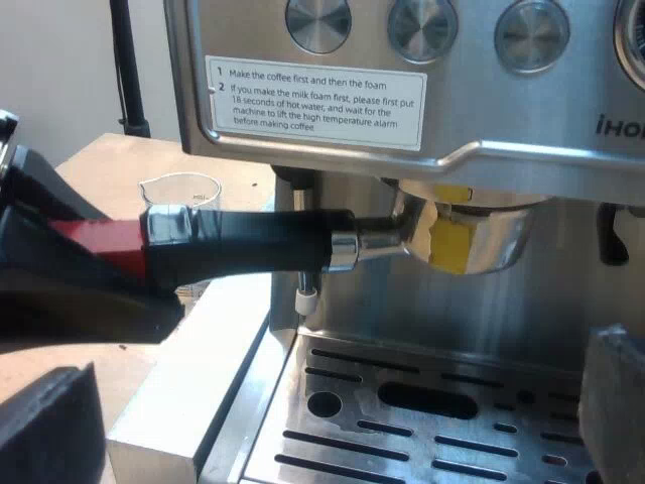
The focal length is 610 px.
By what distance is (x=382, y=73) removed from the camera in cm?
18.5

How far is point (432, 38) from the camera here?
6.99 inches

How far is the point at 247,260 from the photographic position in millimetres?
242

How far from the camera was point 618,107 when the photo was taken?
0.581 ft

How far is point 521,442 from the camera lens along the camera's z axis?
1.066ft

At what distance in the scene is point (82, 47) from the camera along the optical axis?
1.246m

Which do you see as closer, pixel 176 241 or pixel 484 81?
pixel 484 81

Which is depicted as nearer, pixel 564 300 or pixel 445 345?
pixel 564 300

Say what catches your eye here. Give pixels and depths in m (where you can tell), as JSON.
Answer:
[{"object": "measuring glass", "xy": [181, 197]}, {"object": "metal holder", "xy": [484, 237], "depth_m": 0.241}, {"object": "drip tray", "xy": [423, 403], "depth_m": 0.349}]

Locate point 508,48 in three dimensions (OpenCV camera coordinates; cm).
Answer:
(5.0, -5.8, 17.5)

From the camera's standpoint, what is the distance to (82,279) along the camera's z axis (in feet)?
0.700

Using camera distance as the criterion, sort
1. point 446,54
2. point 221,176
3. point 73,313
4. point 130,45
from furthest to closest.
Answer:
point 130,45
point 221,176
point 73,313
point 446,54

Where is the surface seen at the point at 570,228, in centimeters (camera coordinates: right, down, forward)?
(12.3, -1.3, 31.9)

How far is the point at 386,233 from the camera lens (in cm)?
26.3

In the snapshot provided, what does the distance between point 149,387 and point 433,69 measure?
258mm

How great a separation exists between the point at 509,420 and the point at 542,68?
0.218m

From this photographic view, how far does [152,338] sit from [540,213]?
0.659 feet

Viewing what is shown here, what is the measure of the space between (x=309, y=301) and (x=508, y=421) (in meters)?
0.129
